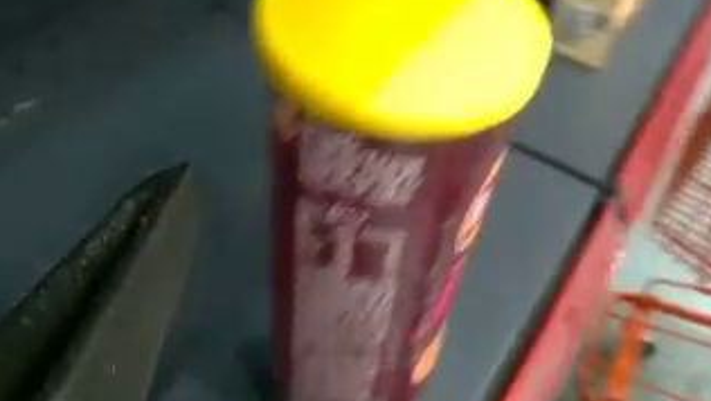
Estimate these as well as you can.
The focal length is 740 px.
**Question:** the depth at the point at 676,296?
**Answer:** 144.6 cm.

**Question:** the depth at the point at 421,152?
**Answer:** 17.5 cm.

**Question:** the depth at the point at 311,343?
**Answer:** 24.4 cm.

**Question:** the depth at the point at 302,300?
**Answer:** 22.9 cm.

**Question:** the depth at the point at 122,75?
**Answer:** 47.0 cm.

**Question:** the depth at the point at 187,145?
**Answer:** 43.5 cm.

